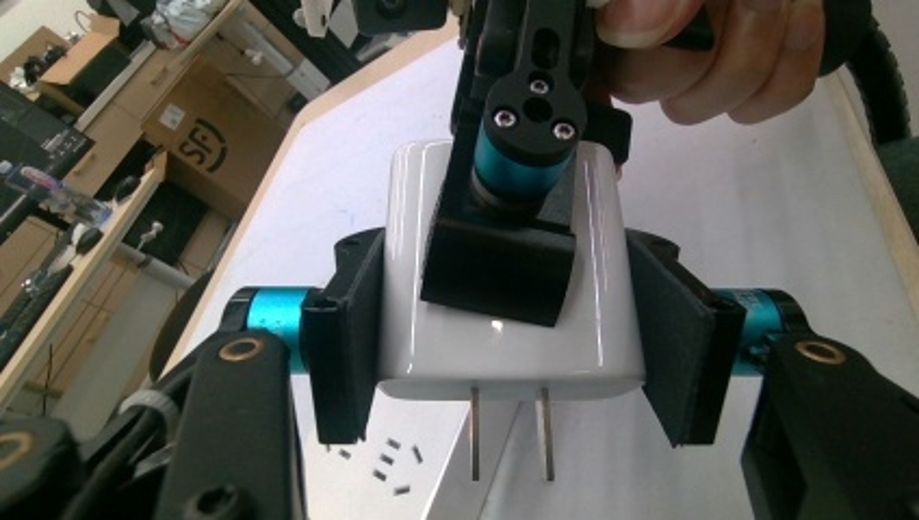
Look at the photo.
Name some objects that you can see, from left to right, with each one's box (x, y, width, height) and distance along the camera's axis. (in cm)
plastic bottle: [0, 160, 113, 67]; 131.3 cm
brown cardboard box: [41, 15, 78, 69]; 236.7 cm
brown cardboard box: [141, 58, 143, 161]; 244.9 cm
small metal screw: [494, 108, 24, 20]; 8.9 cm
small metal screw: [553, 121, 24, 20]; 9.0 cm

